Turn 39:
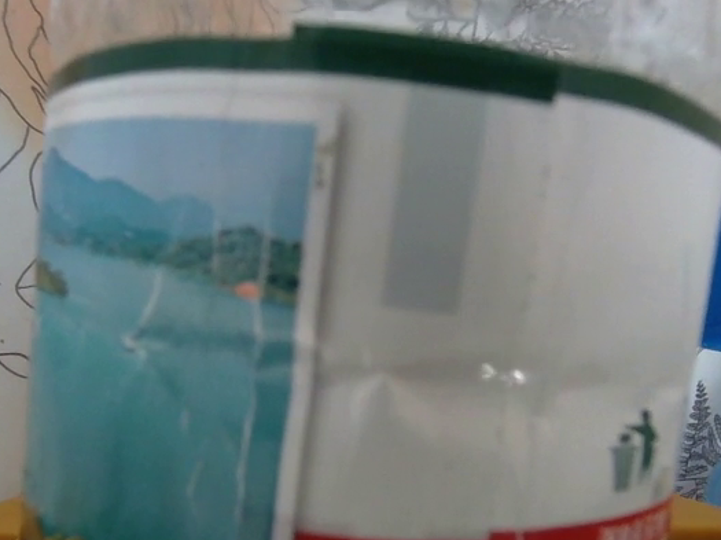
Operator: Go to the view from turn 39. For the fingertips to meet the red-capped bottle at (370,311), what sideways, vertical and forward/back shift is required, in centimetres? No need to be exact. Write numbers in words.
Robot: Right: zero centimetres, up: five centimetres and back: three centimetres.
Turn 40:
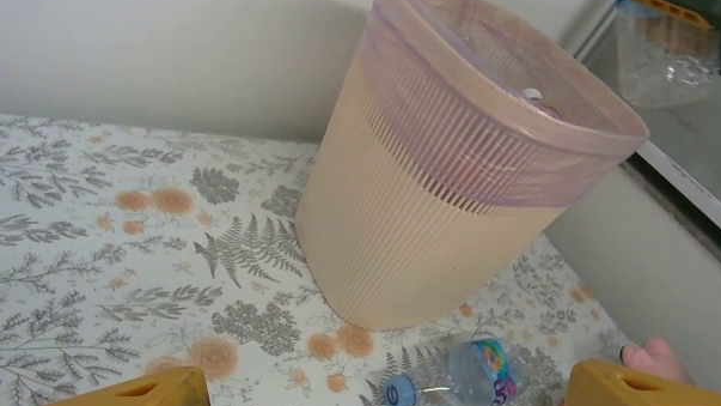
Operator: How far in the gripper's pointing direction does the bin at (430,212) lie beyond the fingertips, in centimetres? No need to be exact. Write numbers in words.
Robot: Twenty-nine centimetres.
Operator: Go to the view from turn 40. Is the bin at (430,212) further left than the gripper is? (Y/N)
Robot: N.
